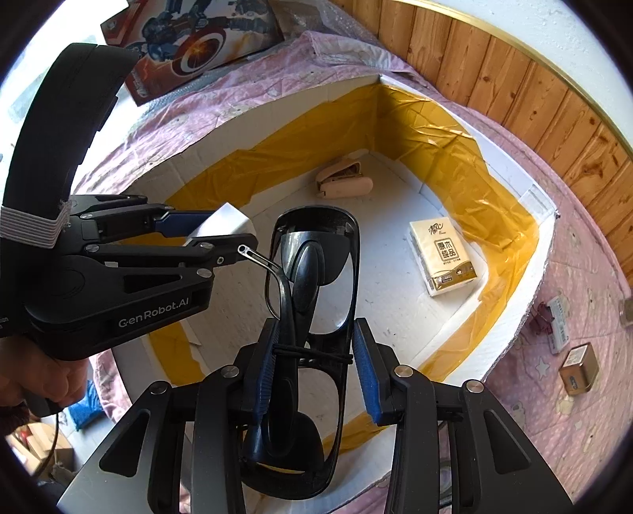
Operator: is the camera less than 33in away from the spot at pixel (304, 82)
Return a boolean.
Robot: True
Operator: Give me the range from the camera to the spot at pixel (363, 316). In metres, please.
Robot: It's 0.213m away.
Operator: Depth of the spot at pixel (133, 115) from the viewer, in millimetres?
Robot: 378mm from the camera.
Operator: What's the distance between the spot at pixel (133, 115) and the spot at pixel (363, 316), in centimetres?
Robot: They're about 63.4cm apart.
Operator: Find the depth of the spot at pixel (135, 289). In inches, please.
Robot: Looks like 3.0in.
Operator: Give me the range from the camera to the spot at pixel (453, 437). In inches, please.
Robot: It's 2.2in away.
